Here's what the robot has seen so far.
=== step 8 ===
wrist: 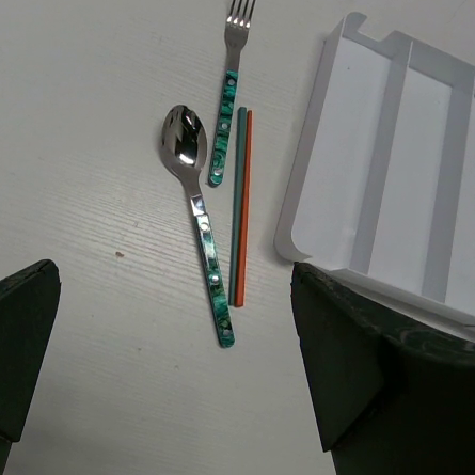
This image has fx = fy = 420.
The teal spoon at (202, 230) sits twenty-two centimetres from the gripper's fingertips.
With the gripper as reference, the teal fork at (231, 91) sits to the right.
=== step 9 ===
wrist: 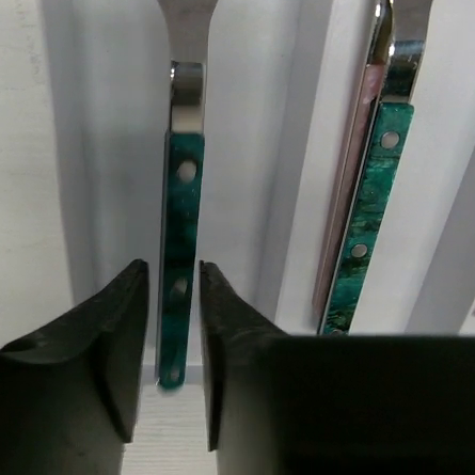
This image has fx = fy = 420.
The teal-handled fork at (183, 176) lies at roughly fourteen centimetres from the camera.
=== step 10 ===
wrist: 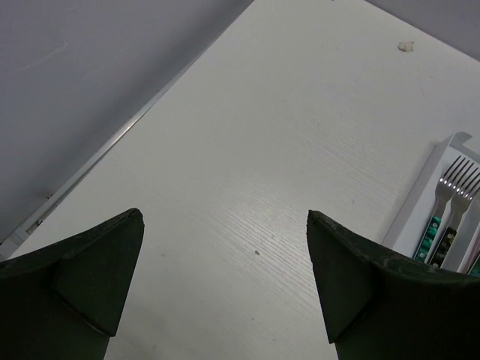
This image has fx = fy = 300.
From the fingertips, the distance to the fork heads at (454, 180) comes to forty-two centimetres.
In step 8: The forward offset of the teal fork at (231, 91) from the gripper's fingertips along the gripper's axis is twenty-seven centimetres.
